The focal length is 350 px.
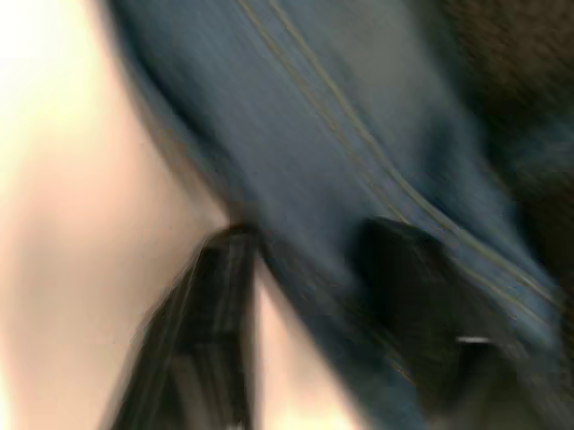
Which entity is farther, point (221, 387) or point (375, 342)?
point (375, 342)

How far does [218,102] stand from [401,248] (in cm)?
5.7

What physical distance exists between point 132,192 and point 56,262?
0.026 m

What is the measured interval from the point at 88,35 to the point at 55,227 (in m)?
0.050

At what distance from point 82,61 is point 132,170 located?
0.031m

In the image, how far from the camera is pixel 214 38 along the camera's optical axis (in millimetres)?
88

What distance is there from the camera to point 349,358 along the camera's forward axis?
9.3cm

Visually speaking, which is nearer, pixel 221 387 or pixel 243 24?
pixel 221 387

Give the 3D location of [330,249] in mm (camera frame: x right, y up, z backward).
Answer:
(12, -10, -94)

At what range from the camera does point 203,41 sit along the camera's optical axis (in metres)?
0.088

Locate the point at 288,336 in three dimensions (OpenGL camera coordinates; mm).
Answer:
(1, -33, -94)

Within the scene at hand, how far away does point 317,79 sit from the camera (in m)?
0.099

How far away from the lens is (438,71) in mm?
113

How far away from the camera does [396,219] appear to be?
0.102 m

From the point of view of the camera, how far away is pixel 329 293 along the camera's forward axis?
0.305 ft

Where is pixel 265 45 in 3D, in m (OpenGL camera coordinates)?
(-0.005, 0.045, -0.094)

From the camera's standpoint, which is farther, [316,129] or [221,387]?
[316,129]

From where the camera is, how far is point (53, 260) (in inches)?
3.49

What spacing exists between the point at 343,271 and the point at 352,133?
0.132 ft

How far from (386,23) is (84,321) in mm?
121

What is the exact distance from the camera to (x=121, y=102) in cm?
9.0
